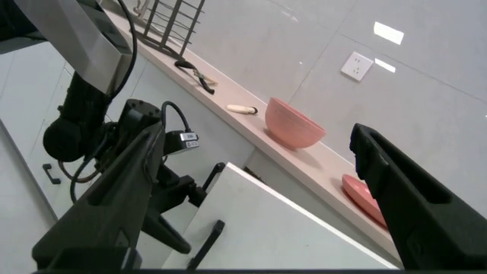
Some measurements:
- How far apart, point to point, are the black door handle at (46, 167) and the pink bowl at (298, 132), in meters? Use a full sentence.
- Going straight from the black door handle at (46, 167) to the pink bowl at (298, 132) covers 0.918 meters.
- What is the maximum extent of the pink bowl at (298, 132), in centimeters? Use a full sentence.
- Measured along its longest side, the pink bowl at (298, 132) is about 12.4 centimeters.
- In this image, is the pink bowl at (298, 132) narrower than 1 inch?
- No
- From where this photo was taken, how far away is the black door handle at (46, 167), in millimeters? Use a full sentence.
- The black door handle at (46, 167) lies at roughly 896 millimeters from the camera.
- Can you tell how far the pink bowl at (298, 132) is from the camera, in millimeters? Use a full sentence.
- The pink bowl at (298, 132) has a depth from the camera of 486 millimeters.
